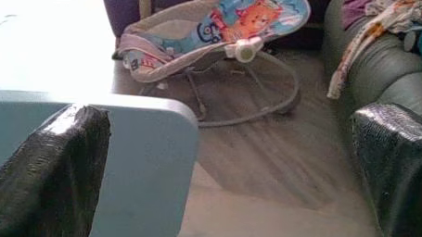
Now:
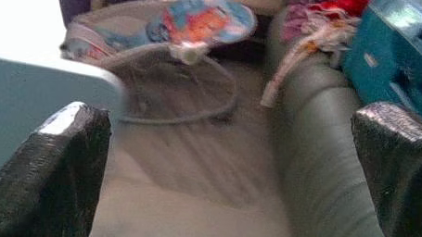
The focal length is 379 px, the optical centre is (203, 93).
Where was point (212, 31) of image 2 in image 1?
[266, 24]
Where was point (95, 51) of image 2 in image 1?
[150, 60]
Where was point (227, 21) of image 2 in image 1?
[280, 11]
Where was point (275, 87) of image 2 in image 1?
[342, 77]
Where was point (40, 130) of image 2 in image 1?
on the gripper
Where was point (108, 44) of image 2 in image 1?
[161, 51]
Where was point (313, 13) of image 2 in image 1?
out of view
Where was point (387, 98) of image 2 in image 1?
out of view
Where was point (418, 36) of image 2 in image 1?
out of view
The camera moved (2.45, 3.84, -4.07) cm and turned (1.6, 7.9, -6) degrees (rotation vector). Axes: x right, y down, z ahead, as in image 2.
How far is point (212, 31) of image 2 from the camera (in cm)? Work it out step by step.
In image 1: (266, 24)
Lens distortion: small
Corrected for the turn = (266, 24) rotated by (-1.6, -7.9, 6) degrees = (219, 40)
Parallax in y = 40 - 31 = 9 px, too small to triangulate
Depth: about 140.6 cm
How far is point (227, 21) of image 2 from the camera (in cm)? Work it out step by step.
In image 1: (280, 11)
Lens distortion: small
Corrected for the turn = (280, 11) rotated by (-1.6, -7.9, 6) degrees = (234, 29)
Parallax in y = 29 - 21 = 8 px, too small to triangulate
Depth: about 143.0 cm
